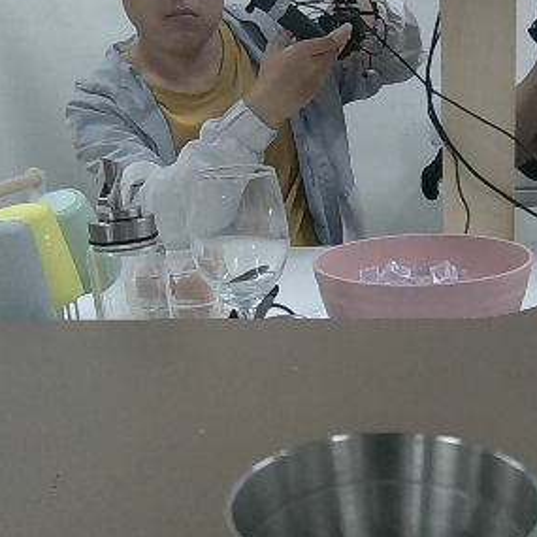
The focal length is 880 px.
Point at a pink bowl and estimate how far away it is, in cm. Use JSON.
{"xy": [353, 298], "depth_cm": 71.5}
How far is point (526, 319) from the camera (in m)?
0.57
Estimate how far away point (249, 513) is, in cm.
13.8
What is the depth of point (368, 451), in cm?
15.2
